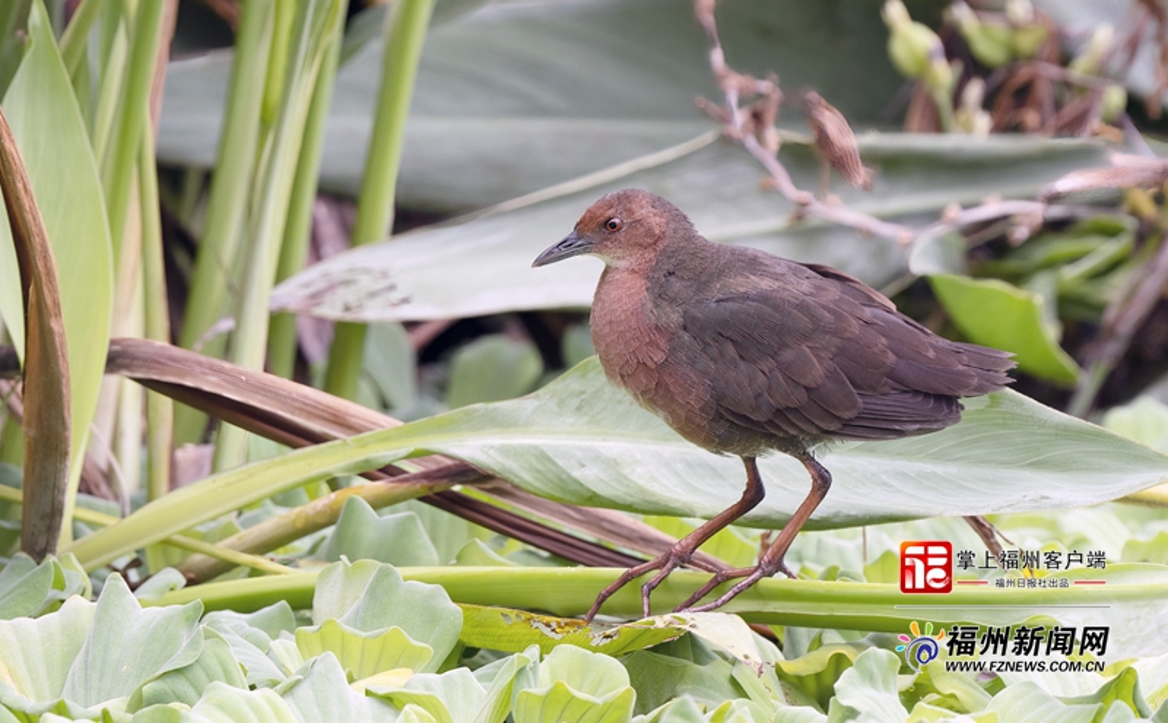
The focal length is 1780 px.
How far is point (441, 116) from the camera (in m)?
0.889
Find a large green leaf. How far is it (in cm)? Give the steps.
Location: (704, 196)
Opposite edges: (272, 301), (1101, 149)
Span in the image = √((1101 − 272)² + (301 − 149)²) = 843 px
True span ≈ 37.0 cm
Depth = focal length × true span ÷ span in the image = 1780 × 37.0 ÷ 843 = 78.1 cm
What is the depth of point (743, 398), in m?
0.479
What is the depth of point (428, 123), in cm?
88.6
